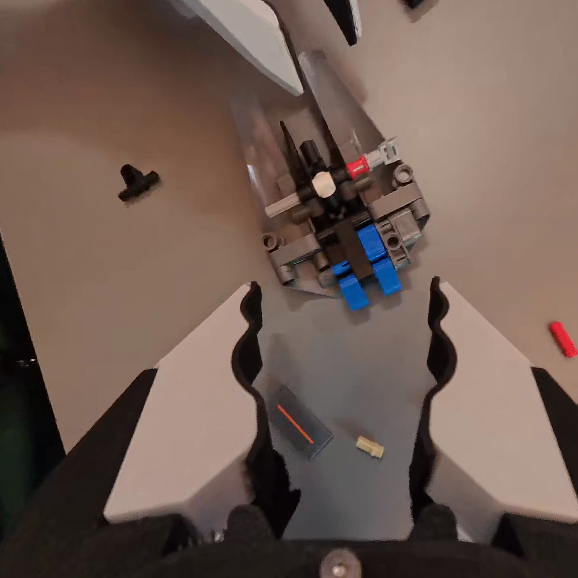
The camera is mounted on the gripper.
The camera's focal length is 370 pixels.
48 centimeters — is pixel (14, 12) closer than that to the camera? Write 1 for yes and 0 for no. 1
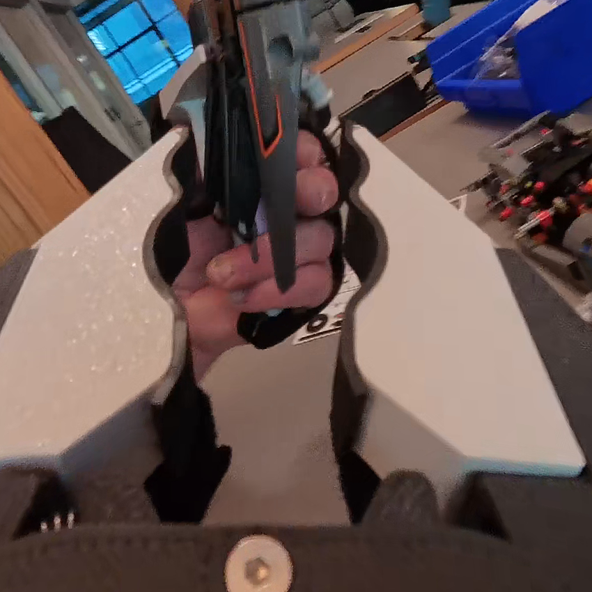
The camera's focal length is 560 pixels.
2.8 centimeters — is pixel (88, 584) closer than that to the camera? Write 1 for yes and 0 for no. 0
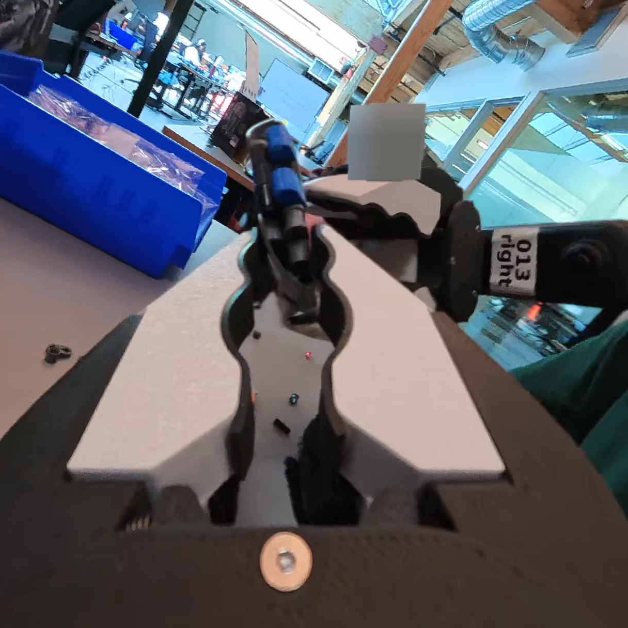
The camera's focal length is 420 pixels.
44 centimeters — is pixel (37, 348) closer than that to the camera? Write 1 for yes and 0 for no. 1
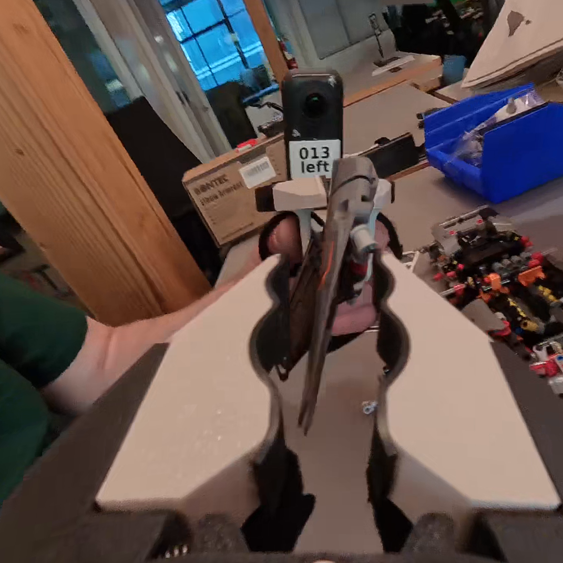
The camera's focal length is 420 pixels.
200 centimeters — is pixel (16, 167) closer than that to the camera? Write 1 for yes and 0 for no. 1
